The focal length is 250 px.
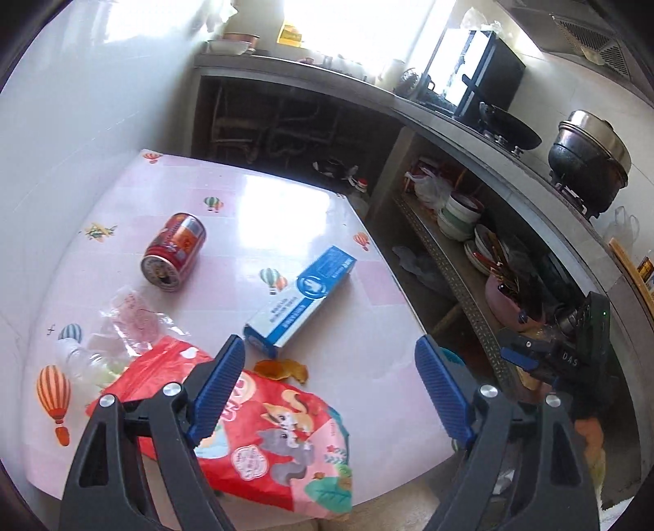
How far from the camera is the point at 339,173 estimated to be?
1241mm

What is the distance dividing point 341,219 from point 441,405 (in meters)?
0.48

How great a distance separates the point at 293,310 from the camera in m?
0.28

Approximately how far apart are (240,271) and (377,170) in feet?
4.40

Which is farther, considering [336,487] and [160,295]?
[160,295]

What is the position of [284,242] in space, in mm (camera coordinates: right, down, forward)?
(-71, -55, 415)

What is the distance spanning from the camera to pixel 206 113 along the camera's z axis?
1038mm

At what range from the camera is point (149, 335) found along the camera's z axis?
22.8cm

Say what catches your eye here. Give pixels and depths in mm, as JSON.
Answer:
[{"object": "pink balloon-print table", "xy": [368, 253], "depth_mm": 469}]

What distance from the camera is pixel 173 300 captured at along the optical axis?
0.27 metres

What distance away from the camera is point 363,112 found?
1239mm

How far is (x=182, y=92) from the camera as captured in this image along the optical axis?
0.69 metres

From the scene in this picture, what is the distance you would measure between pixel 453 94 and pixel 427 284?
4.592ft

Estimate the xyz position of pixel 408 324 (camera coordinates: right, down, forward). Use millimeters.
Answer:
(127, 76, 374)

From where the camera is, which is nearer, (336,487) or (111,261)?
(336,487)

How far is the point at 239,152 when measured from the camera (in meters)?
1.44

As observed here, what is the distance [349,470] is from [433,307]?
1124 mm

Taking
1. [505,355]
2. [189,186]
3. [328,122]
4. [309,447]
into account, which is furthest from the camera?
[328,122]
